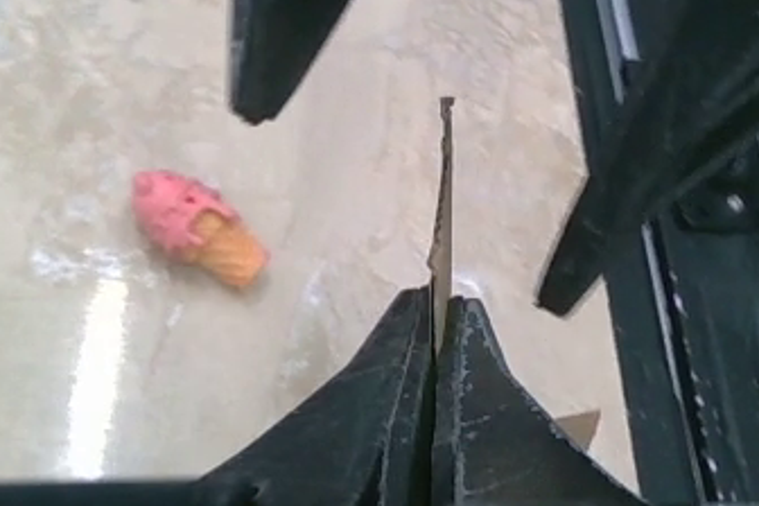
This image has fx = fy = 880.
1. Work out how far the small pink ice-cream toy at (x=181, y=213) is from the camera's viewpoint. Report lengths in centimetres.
I'd say 40.2 centimetres.
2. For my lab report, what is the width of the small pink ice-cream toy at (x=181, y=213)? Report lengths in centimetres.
Probably around 3.5 centimetres.
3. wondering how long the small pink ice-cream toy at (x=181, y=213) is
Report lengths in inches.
Probably 2.7 inches.
